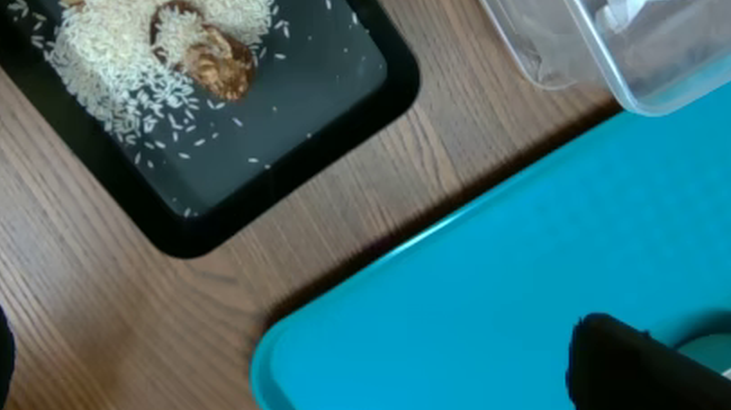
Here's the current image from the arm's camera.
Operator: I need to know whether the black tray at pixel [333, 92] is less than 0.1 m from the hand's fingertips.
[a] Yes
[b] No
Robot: [b]
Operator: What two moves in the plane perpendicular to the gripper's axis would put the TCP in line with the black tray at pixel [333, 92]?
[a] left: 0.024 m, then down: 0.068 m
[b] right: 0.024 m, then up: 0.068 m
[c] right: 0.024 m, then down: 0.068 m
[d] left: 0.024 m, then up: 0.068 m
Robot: [c]
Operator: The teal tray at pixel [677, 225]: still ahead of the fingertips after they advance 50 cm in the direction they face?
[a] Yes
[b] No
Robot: [b]
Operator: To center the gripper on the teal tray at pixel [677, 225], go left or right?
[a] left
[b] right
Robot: [b]
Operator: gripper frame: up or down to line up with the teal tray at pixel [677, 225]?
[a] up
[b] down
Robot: [b]
